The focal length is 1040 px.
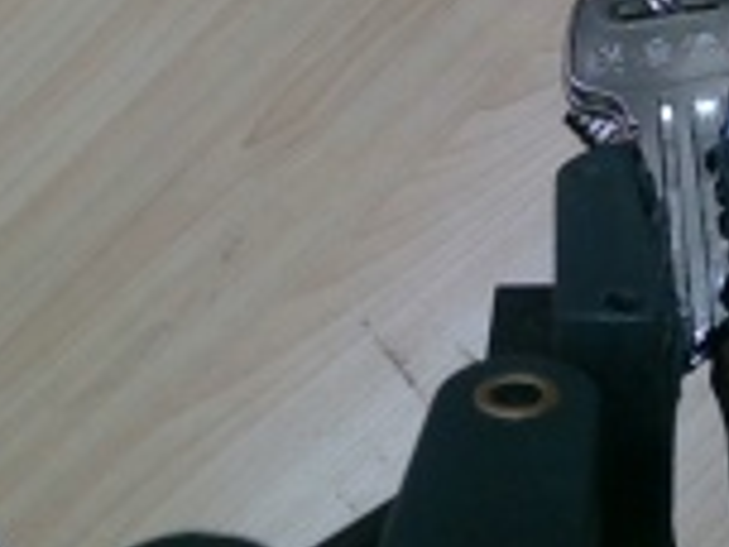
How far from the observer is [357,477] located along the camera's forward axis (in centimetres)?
36.4

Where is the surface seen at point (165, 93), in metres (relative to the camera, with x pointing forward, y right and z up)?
(0.406, -0.072, 0.068)

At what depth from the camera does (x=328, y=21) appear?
0.387 meters

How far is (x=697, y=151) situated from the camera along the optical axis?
11.5 cm

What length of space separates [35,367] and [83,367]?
0.062 feet

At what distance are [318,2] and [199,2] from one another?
0.048 metres

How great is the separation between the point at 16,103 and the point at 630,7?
34.2cm

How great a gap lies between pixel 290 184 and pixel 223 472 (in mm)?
102

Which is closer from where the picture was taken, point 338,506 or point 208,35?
point 338,506

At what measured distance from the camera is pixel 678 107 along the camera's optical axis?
118 mm

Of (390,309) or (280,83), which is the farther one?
(280,83)

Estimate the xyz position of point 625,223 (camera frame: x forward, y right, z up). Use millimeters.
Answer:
(92, 24, 4)

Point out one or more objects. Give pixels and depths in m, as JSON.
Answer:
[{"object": "silver key", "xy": [669, 74], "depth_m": 0.121}]

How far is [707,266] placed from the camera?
103 millimetres

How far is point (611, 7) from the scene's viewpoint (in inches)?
5.11

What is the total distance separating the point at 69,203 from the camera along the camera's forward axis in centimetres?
41.4

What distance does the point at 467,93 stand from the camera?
36.6cm

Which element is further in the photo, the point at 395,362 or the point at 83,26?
the point at 83,26
